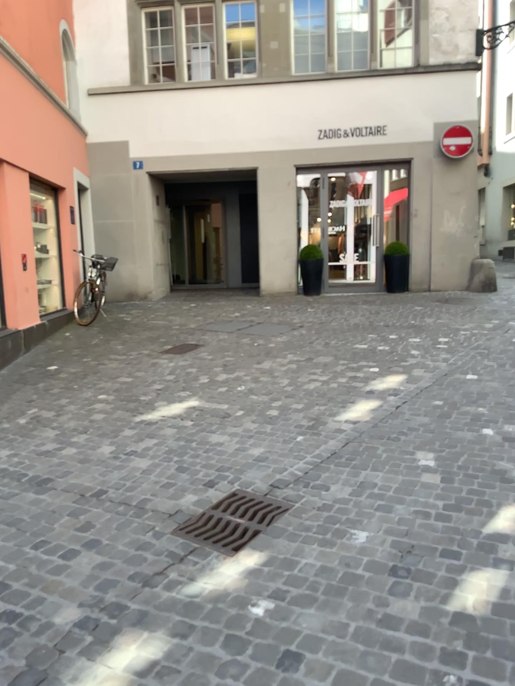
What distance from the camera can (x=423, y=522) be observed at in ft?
8.62

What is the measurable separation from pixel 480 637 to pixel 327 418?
2292 millimetres

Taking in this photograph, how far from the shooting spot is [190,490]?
3119mm

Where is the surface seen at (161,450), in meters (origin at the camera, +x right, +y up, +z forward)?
(-0.63, -0.71, 3.68)

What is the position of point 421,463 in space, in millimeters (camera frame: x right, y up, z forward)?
(931, -703, 3252)

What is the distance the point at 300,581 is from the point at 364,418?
1960 mm

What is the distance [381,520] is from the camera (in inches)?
106

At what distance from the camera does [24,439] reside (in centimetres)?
403

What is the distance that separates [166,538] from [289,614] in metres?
0.80

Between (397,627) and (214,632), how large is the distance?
63cm

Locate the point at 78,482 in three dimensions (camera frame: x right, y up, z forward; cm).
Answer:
(-104, -81, 327)

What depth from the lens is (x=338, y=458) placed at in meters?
3.42

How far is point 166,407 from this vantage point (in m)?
4.52

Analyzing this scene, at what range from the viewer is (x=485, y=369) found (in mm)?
4953

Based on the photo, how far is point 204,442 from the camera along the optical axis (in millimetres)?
3777

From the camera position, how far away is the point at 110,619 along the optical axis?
2.08 meters

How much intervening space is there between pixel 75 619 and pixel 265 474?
140 centimetres

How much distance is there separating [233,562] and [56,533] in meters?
0.92
